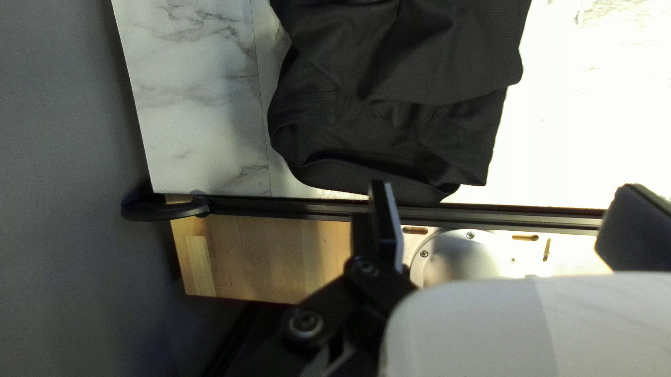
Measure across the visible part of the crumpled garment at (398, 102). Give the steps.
Real span ≈ 21.5 cm
Edges: (271, 102), (503, 102)
Apparent span = 503 - 271 = 232 px
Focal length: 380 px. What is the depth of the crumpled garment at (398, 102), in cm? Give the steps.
Distance = focal length · real span / apparent span = 380 · 21.5 / 232 = 35.2 cm
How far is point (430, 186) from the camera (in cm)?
37.1
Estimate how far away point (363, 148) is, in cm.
39.9
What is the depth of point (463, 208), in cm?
41.9
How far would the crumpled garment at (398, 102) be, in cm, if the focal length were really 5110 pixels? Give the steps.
Distance = focal length · real span / apparent span = 5110 · 21.5 / 232 = 473.6 cm
